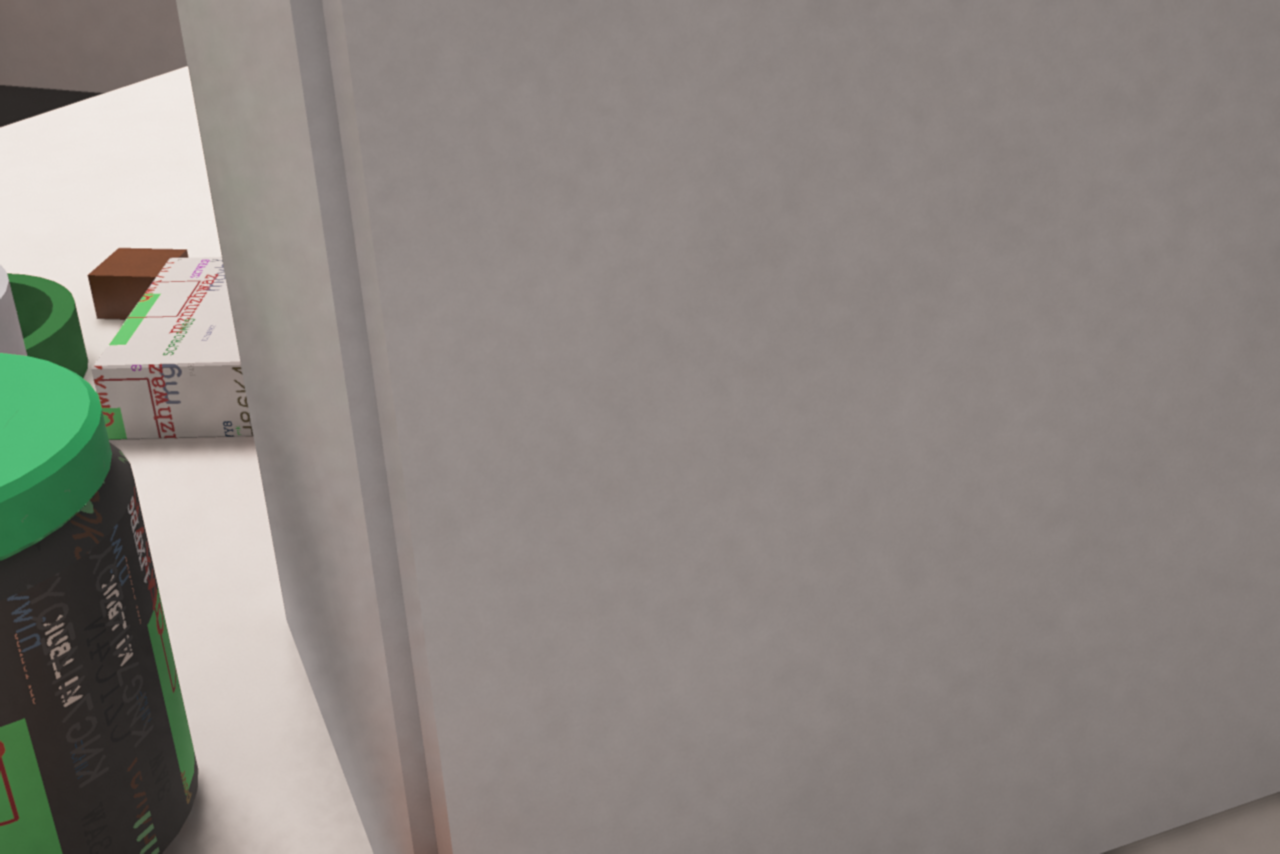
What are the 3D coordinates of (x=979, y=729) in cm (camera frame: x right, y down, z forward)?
(6.8, 6.0, 33.2)

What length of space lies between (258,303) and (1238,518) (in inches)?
8.16

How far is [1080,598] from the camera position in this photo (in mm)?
327

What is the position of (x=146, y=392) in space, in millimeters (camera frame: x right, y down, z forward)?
(-163, -11, 551)

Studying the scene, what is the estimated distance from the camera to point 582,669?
0.29 m

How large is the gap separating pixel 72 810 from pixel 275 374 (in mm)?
100

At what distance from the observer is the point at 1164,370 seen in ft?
1.01

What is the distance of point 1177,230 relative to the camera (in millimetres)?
295

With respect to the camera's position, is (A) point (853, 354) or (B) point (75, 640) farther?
(B) point (75, 640)

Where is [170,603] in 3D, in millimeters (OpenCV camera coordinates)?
(-133, 50, 472)

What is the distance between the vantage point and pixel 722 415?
27.6cm

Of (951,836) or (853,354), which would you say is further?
(951,836)

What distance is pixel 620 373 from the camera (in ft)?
0.87

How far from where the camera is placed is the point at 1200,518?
0.33 m

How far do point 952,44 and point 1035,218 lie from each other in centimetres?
3.7

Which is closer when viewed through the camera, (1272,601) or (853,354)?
(853,354)

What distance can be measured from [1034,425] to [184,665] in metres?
0.25

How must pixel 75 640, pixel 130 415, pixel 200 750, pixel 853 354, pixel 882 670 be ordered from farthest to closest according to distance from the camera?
pixel 130 415 > pixel 200 750 > pixel 75 640 > pixel 882 670 > pixel 853 354

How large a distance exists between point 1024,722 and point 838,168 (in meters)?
0.13

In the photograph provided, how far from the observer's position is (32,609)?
326mm

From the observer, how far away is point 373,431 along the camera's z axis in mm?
269

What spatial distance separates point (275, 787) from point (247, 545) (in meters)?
0.11

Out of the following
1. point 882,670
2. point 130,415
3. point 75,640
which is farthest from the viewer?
point 130,415
